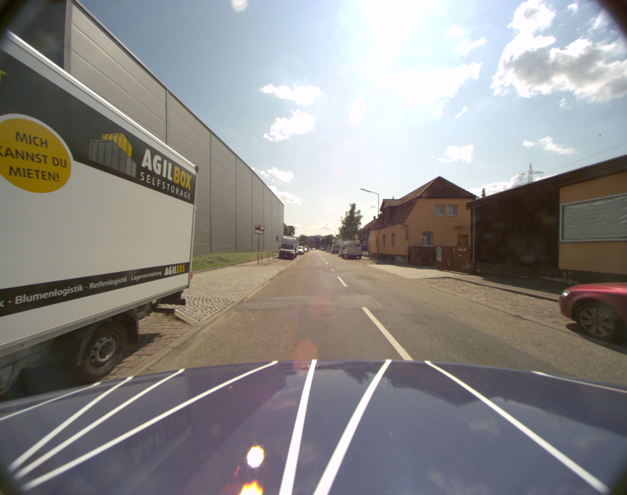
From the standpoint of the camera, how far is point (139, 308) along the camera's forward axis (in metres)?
3.12

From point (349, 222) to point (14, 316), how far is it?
53.4m

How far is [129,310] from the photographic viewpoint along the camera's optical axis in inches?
116

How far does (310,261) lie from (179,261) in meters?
22.8

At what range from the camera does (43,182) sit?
1.86m

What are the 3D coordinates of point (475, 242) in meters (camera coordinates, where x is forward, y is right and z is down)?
(12.06, 8.79, -0.40)

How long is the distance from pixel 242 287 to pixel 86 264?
281 inches

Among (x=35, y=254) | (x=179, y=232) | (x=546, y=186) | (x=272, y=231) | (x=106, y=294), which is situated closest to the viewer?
(x=35, y=254)

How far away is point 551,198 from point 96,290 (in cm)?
1290

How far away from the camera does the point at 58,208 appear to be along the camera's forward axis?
6.55 ft

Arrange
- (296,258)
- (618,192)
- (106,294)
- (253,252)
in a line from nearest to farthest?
1. (106,294)
2. (618,192)
3. (253,252)
4. (296,258)

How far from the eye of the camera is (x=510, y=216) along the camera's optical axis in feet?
32.6

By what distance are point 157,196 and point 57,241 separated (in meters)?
1.47

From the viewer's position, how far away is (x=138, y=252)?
9.88 ft

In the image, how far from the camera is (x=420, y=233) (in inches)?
814

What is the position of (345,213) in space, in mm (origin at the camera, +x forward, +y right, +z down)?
(68594, 9650, -11277)

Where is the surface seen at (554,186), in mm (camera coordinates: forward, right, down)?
(8063, 8779, -2312)

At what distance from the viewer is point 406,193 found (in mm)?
29000

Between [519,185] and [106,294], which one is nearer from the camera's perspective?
[106,294]

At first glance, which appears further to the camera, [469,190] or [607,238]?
[469,190]

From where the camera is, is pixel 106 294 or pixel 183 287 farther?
pixel 183 287

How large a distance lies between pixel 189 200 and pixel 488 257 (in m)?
13.3

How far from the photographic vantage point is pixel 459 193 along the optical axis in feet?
66.8
